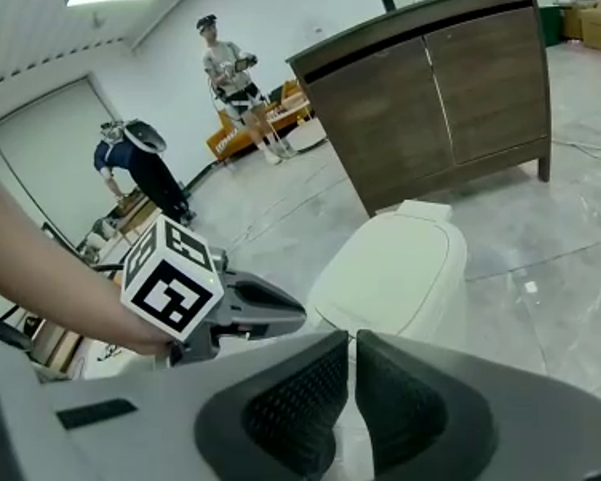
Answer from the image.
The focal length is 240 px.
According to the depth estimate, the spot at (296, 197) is 170.0 centimeters from the camera.
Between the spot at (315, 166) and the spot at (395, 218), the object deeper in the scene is the spot at (315, 166).
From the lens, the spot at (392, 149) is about 73.3 centimeters away.
